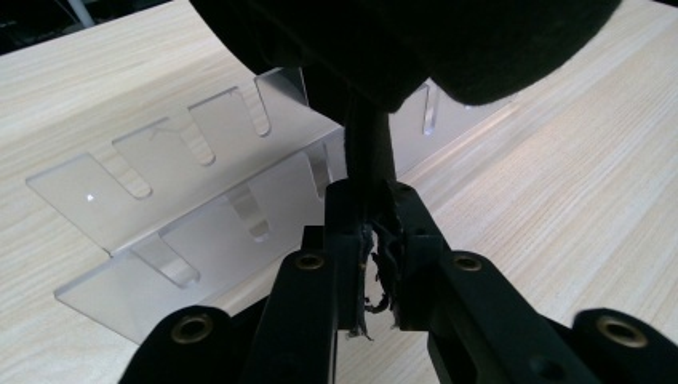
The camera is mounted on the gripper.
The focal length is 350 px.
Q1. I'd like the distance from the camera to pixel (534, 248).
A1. 0.198 m

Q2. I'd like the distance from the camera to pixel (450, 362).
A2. 0.072 m

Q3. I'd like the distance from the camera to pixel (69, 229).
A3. 0.221 m

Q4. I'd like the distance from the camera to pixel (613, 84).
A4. 0.286 m

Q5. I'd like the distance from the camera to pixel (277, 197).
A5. 0.158 m

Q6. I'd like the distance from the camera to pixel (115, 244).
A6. 0.196 m

